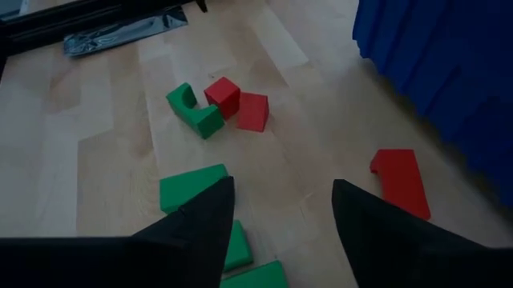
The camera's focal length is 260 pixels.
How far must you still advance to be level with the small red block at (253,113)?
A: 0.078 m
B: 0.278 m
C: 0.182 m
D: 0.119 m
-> C
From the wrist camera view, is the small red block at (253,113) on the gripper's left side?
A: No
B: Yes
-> B
